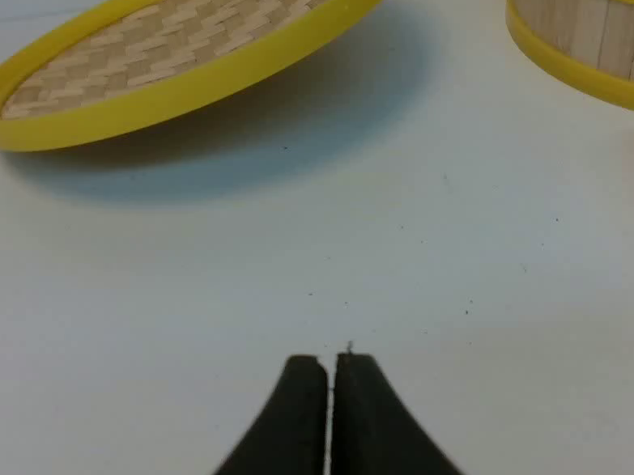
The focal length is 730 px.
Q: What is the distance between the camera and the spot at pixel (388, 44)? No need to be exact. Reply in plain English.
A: The distance from the camera to the spot at pixel (388, 44) is 46cm.
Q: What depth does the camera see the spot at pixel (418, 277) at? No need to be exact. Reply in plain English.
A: From the lens, the spot at pixel (418, 277) is about 31cm away.
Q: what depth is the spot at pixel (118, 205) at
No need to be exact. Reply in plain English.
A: The spot at pixel (118, 205) lies at roughly 36cm from the camera.
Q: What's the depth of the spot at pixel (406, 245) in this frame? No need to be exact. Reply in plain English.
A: Along the camera's viewing axis, the spot at pixel (406, 245) is 32cm out.
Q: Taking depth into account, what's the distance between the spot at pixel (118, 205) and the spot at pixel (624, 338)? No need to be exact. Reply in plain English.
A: From the spot at pixel (118, 205) to the spot at pixel (624, 338) it is 24cm.
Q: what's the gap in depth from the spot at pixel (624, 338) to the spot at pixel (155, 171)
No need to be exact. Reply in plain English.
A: In this image, the spot at pixel (155, 171) is behind the spot at pixel (624, 338) by roughly 10cm.
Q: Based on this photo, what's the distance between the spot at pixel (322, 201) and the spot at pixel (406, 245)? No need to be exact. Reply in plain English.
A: distance from the spot at pixel (322, 201) to the spot at pixel (406, 245) is roughly 5cm
